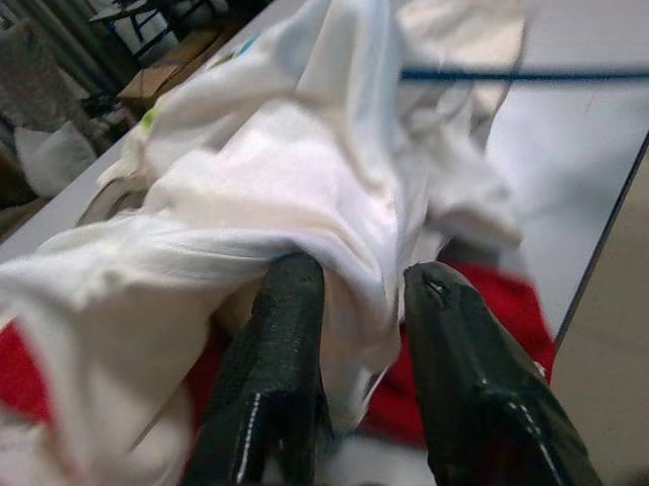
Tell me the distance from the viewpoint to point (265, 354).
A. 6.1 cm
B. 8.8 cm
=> A. 6.1 cm
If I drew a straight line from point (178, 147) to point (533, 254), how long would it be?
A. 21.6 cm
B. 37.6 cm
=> A. 21.6 cm
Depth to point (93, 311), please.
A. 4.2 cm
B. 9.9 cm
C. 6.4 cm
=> B. 9.9 cm
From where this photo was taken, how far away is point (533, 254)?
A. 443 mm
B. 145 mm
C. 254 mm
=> C. 254 mm
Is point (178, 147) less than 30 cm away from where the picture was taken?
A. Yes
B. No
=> A. Yes
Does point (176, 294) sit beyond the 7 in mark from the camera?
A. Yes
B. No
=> B. No
